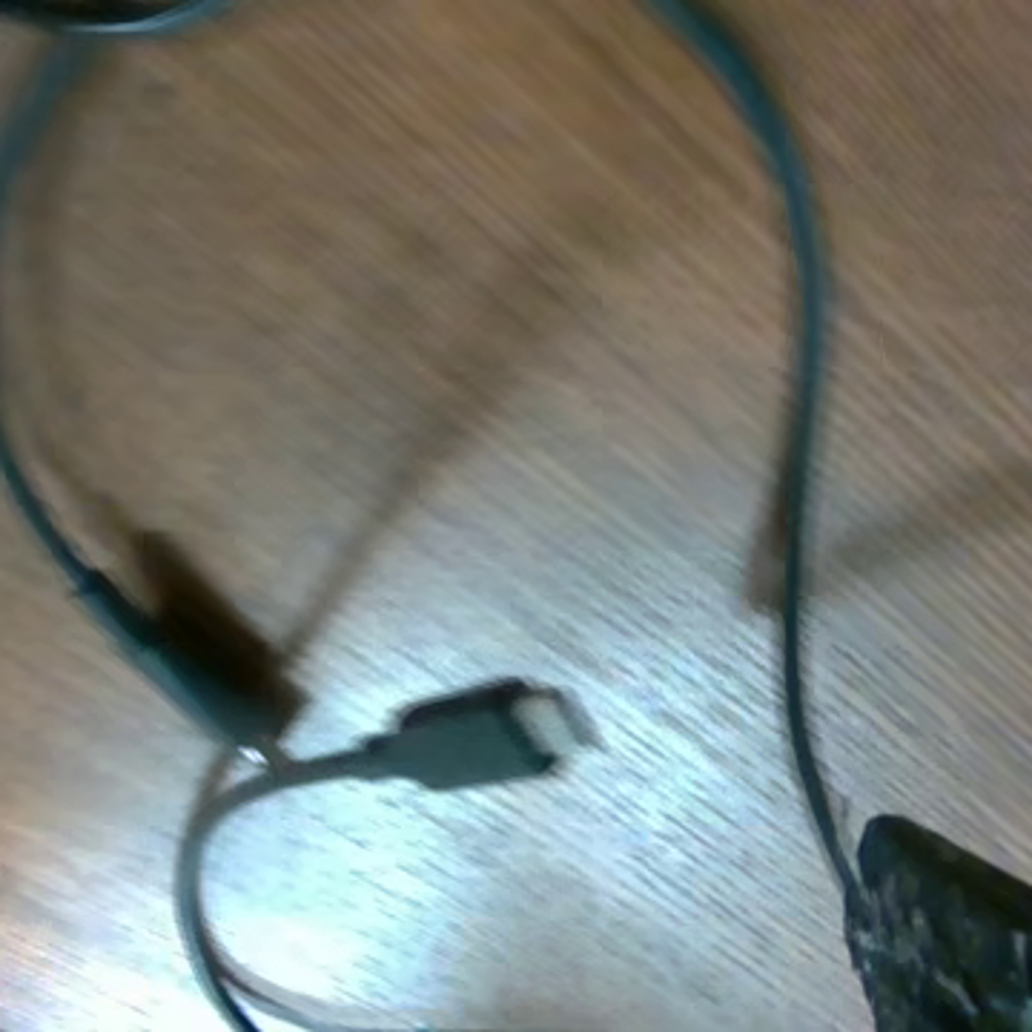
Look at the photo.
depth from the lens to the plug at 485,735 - 17 centimetres
